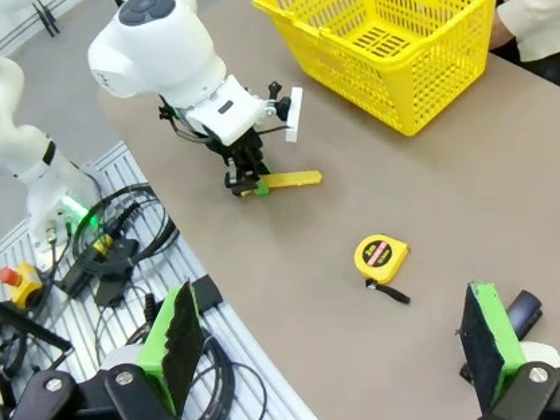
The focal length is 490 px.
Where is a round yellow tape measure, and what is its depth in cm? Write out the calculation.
Location: (380, 255)
Opposite edges: (382, 235), (382, 290)
Span in the image = 290 − 235 = 55 px
Actual span ≈ 7.2 cm
Depth = focal length × actual span / span in the image = 490 × 7.2 / 55 = 64.1 cm
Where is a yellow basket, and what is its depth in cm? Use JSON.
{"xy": [386, 20], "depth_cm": 92.7}
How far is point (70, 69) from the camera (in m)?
3.17
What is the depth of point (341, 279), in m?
0.62
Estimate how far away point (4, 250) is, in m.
1.05
